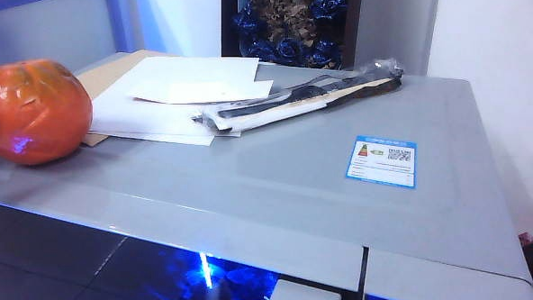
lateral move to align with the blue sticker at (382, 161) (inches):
right by 4.0
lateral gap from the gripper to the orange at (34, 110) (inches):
left by 5.4
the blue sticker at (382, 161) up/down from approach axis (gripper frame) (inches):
down by 3.7
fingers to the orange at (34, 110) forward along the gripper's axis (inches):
6.8
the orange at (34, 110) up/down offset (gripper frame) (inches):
down by 2.1
